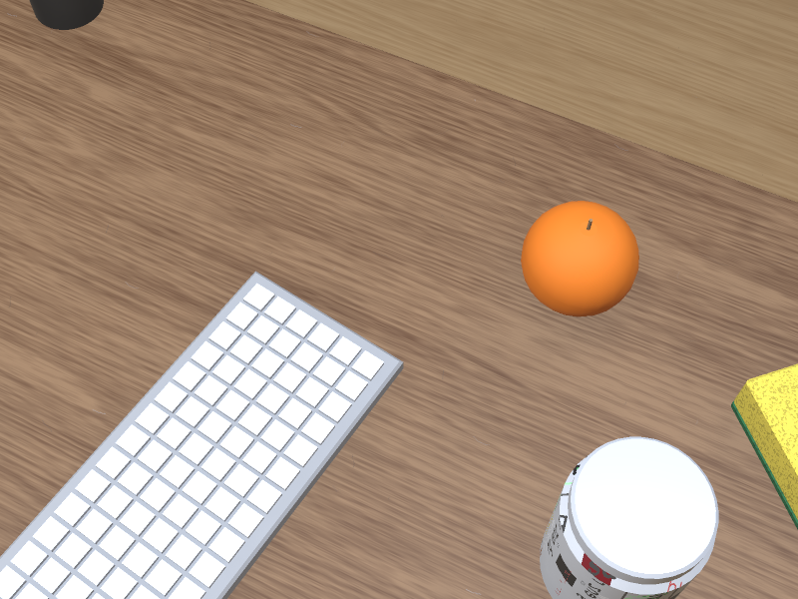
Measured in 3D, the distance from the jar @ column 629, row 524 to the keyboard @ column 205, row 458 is 0.279 meters.
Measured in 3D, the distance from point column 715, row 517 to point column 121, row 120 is 0.552 meters.
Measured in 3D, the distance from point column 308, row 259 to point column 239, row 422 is 0.146 meters.
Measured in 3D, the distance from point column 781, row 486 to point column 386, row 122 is 0.406 meters.
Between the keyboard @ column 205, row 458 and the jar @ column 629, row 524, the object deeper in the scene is the keyboard.
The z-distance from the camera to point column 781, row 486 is 0.674 meters.
